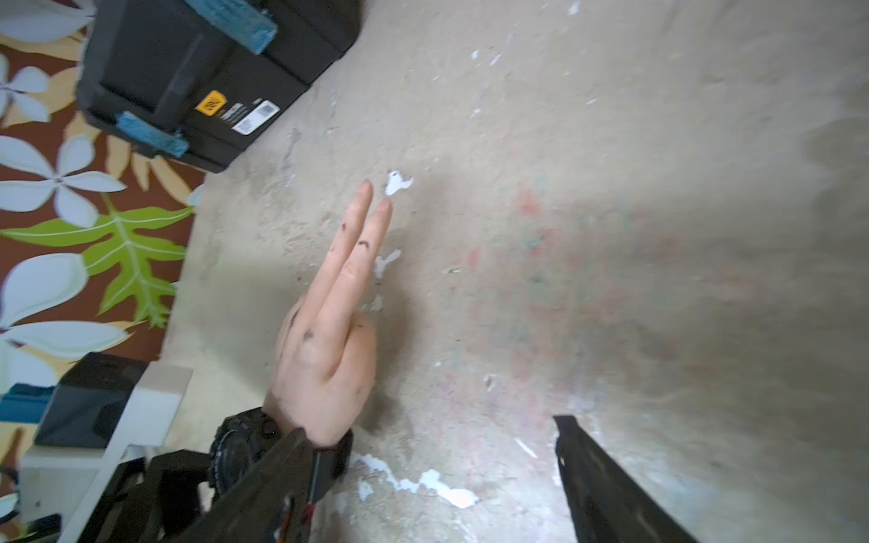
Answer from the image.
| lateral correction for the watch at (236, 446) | 4.5 in to the left. |
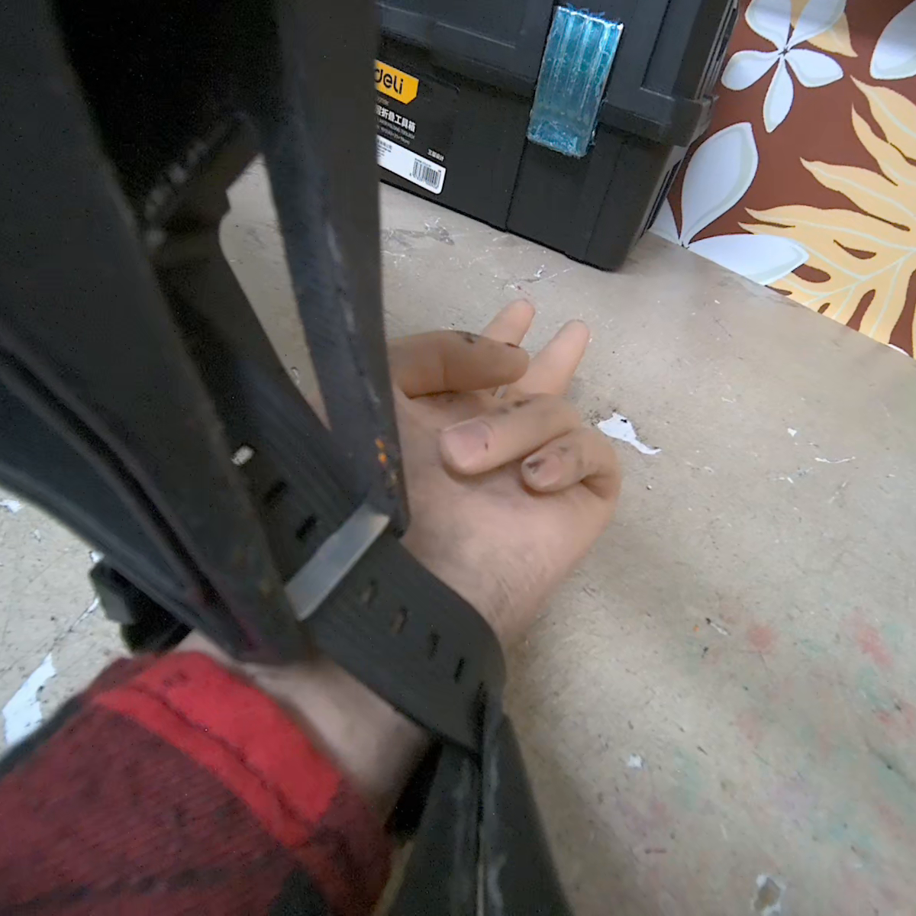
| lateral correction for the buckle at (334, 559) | 0.9 in to the left. |
